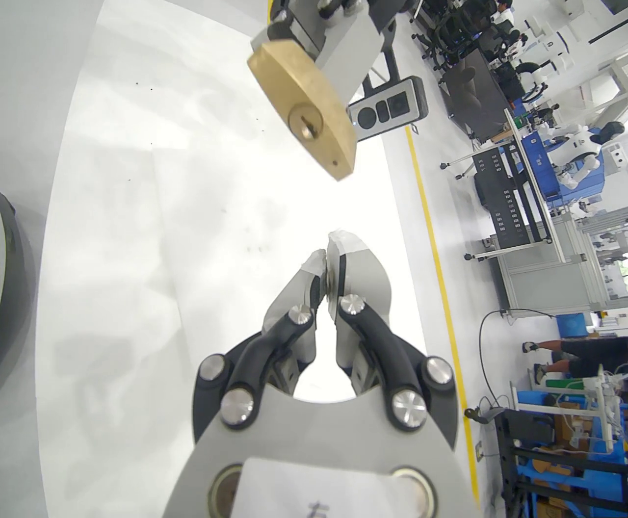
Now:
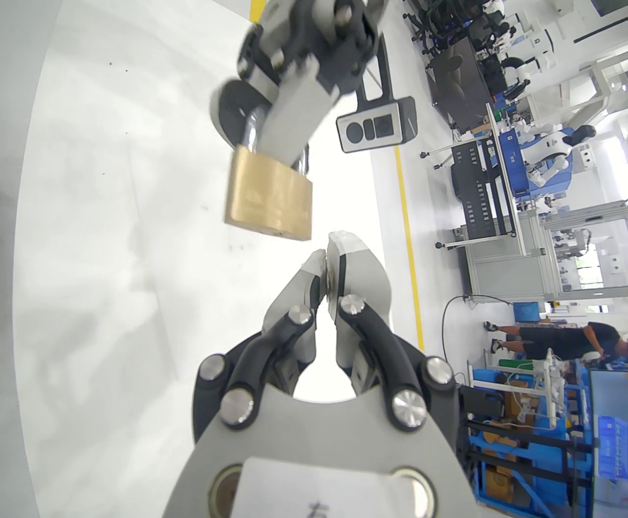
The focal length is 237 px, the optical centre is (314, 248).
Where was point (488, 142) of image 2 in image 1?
[511, 147]
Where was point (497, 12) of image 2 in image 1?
[506, 21]
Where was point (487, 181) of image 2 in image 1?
[515, 188]
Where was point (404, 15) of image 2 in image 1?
[413, 36]
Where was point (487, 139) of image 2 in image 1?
[509, 144]
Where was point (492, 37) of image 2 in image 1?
[504, 46]
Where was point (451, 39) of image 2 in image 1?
[462, 53]
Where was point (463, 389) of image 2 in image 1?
[507, 413]
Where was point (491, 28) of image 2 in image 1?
[502, 37]
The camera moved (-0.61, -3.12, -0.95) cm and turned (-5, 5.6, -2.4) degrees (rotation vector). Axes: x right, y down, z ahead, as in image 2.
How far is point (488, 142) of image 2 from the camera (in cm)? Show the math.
Match in image 1: (511, 147)
Lens distortion: too large to triangulate
Estimated depth ≈ 256.1 cm
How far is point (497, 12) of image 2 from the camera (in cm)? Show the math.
Match in image 1: (506, 21)
Lens distortion: too large to triangulate
Estimated depth ≈ 347.0 cm
